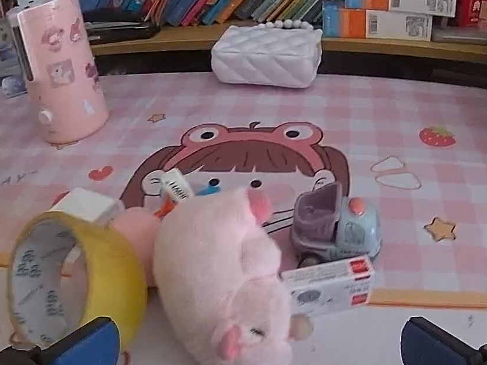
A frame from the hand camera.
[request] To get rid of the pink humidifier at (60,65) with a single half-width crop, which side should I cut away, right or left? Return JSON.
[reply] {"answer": "left"}
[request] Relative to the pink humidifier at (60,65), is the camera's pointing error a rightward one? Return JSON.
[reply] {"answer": "yes"}
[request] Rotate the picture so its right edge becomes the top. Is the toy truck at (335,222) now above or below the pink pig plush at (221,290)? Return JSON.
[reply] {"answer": "above"}
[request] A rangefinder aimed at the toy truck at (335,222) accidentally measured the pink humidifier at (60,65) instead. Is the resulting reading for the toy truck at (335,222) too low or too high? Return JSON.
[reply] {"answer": "too high"}
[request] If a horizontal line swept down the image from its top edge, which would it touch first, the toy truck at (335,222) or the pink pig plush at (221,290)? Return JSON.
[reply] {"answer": "the toy truck"}
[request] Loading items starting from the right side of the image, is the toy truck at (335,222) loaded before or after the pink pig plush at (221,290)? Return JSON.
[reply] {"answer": "before"}
